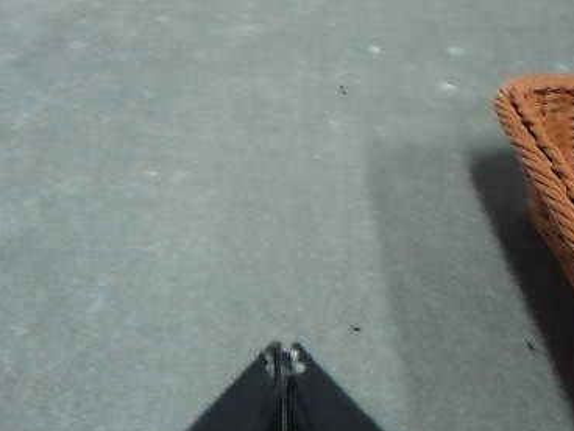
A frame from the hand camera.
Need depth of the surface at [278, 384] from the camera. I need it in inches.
4.4
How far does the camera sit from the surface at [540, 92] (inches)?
14.5
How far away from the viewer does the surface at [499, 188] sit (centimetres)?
40.1
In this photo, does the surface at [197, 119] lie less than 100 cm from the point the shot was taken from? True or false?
True.
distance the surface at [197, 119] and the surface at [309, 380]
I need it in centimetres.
36.2
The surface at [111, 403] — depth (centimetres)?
26.6
